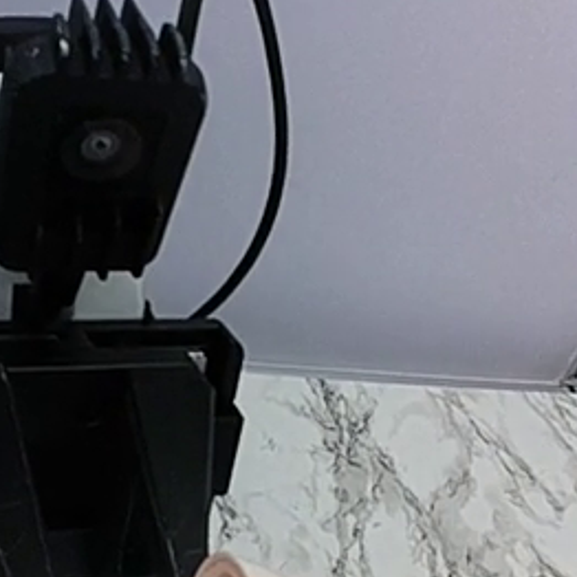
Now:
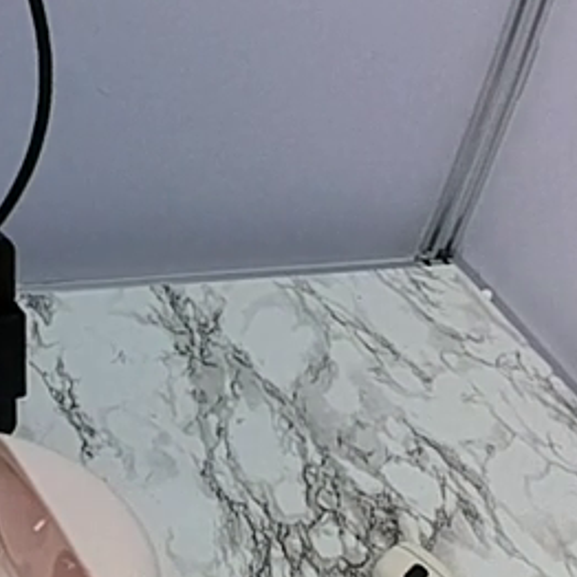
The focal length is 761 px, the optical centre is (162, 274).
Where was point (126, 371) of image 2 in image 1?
[274, 459]
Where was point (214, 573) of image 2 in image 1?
out of view
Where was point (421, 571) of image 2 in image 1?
out of view
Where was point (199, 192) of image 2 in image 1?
[366, 292]
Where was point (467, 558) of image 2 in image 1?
out of view
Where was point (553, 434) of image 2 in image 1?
out of view
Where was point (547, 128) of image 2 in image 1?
out of view
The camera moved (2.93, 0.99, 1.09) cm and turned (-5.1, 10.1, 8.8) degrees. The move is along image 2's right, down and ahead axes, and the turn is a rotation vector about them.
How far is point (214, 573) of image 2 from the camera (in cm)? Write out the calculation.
Same point in image 1: out of view, so can't triangulate
Estimated depth ≈ 44.9 cm
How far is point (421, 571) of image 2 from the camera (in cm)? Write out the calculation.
Same point in image 1: out of view, so can't triangulate
Estimated depth ≈ 44.4 cm
